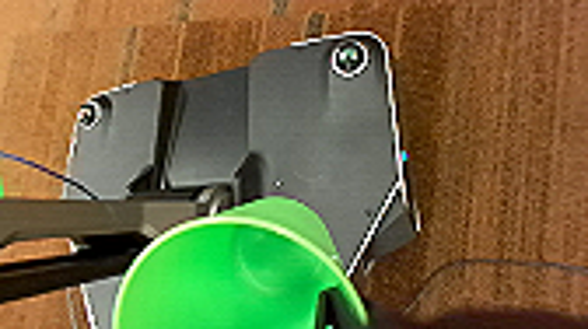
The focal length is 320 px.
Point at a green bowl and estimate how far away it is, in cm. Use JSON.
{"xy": [232, 271], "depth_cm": 18.1}
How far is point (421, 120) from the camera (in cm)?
68.6
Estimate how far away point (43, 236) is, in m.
0.28
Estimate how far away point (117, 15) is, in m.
1.05
